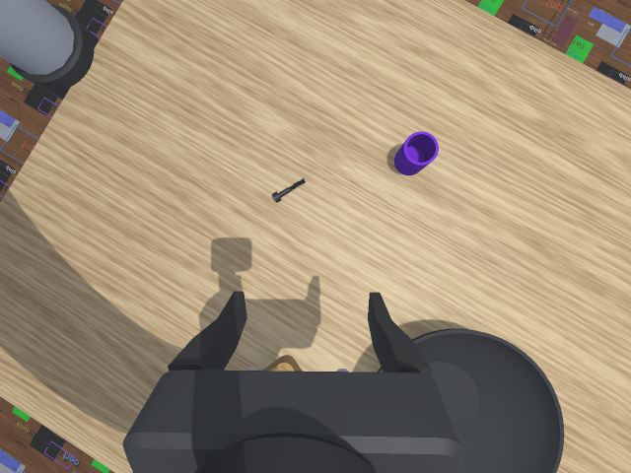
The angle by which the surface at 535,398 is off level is 58°.
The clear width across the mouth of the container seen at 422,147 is 0.03m.
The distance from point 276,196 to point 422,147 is 0.16m.
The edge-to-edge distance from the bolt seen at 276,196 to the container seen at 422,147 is 0.10m.
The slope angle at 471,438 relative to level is 33°.
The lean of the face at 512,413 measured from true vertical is 48°.
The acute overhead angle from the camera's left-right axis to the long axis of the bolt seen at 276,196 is 31°.
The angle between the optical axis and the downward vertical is 3°.
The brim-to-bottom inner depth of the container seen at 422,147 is 0.04m.
